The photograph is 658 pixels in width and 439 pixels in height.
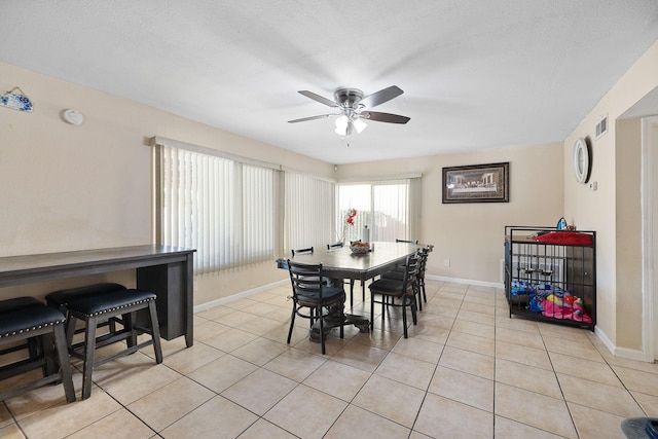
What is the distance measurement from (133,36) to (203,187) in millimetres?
1895

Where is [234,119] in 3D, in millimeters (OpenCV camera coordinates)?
(-1139, -1207, 3357)

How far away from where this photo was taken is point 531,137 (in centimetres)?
402

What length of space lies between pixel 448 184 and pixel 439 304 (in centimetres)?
228

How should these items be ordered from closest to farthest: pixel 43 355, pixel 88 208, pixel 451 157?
pixel 43 355 → pixel 88 208 → pixel 451 157

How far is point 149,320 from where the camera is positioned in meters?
2.38

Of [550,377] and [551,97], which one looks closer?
[550,377]

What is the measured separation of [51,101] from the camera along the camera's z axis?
233 centimetres

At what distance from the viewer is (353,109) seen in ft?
8.48

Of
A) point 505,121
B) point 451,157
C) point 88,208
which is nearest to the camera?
point 88,208

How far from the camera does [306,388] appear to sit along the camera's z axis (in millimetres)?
1999

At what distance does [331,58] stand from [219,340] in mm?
2717

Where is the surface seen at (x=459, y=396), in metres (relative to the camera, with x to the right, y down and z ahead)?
(0.89, 1.22, 1.91)

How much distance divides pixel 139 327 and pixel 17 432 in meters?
0.91

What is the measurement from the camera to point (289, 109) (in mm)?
3016

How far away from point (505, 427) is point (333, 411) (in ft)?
3.33

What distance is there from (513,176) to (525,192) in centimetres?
32

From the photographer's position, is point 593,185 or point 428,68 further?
point 593,185

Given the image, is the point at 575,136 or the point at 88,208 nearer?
the point at 88,208

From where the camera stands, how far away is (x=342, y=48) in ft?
6.25

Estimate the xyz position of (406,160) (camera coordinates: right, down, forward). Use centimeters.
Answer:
(153, -116, 547)

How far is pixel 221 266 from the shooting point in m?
3.75

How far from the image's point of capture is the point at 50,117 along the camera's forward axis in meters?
2.33
